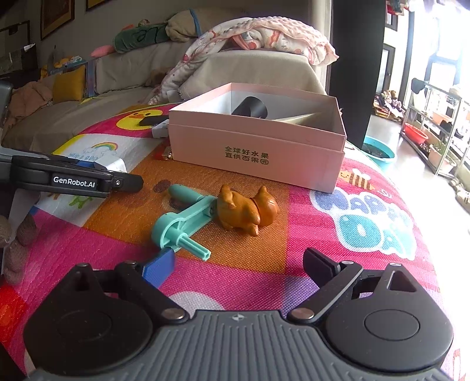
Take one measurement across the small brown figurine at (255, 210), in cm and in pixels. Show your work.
Real size ≈ 5.0 cm
Edges: (217, 209), (278, 211)
Size in pixels = √((278 − 217)² + (211 − 209)²) = 61 px
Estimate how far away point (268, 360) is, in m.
0.04
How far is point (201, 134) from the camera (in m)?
0.23
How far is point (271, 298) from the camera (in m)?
0.14
